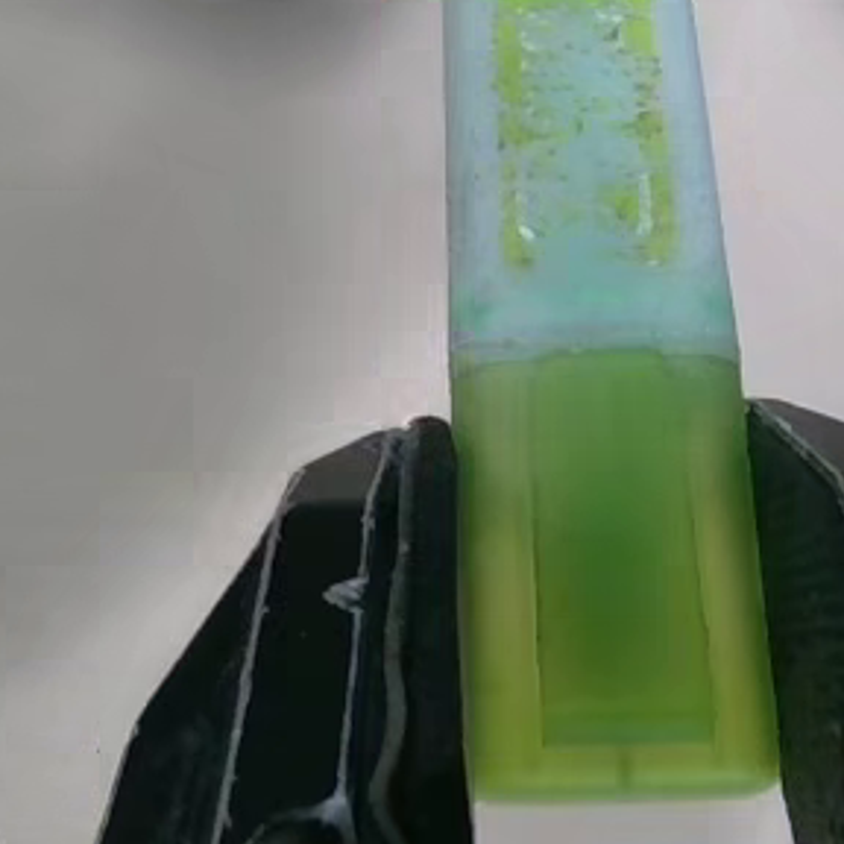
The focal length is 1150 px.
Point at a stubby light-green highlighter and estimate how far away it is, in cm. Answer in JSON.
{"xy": [613, 637], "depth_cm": 8.1}
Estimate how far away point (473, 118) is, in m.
0.101
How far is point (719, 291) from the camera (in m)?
0.094
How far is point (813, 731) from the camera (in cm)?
7.3
